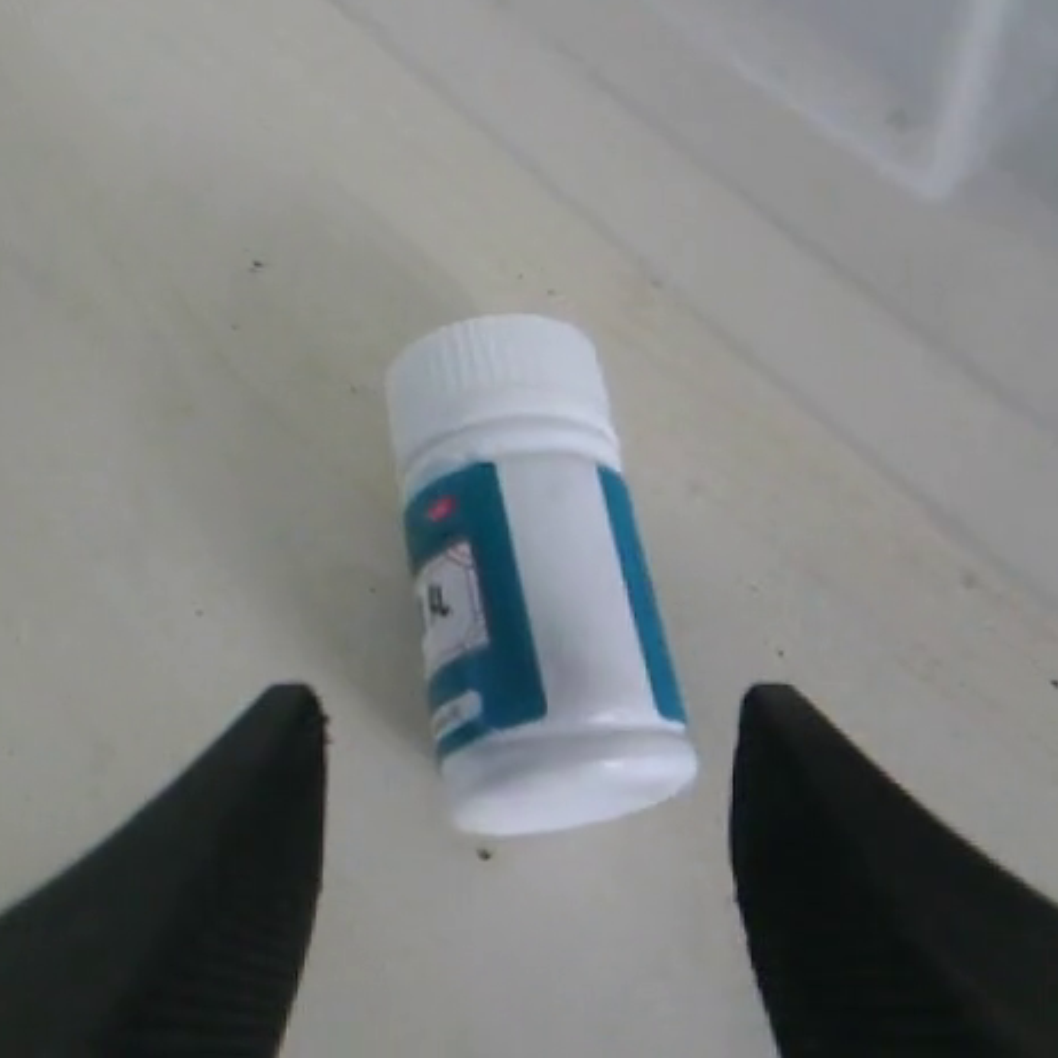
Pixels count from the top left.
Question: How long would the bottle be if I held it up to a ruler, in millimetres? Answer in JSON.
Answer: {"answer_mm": 75}

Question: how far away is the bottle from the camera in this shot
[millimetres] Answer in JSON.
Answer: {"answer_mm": 148}

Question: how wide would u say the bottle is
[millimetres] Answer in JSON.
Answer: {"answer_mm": 33}

